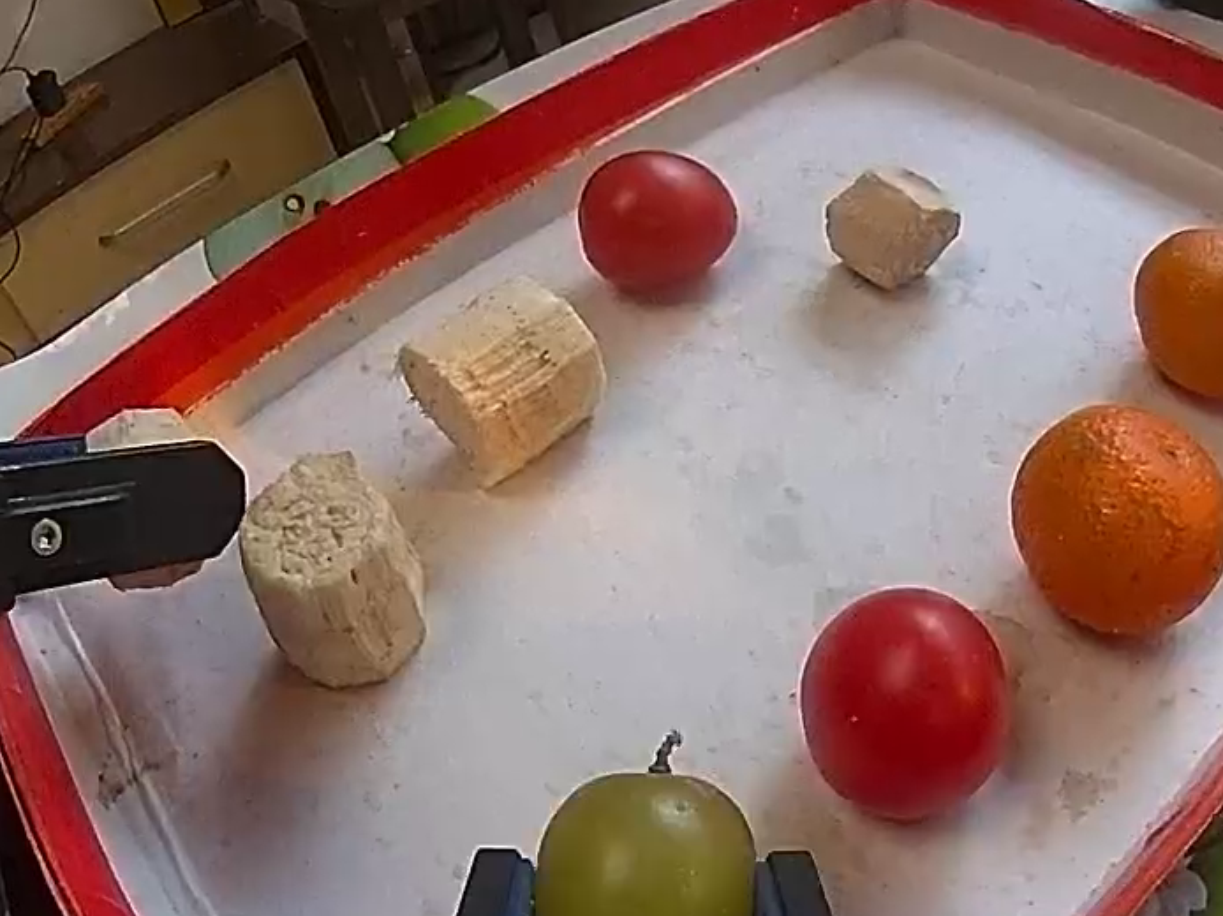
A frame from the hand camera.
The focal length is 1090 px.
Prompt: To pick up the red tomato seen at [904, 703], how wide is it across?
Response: 2.8 centimetres.

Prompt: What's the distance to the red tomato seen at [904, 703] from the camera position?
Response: 13.7 centimetres.

